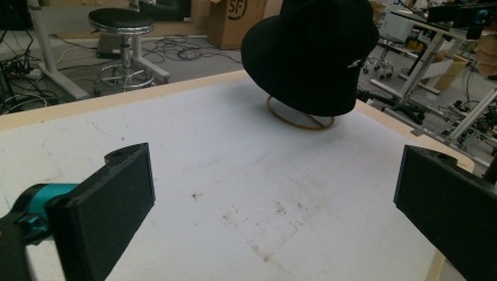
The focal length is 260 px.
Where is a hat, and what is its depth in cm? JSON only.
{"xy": [311, 53], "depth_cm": 44.6}
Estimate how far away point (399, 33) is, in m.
3.372
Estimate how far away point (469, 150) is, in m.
2.020
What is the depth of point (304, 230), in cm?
32.5
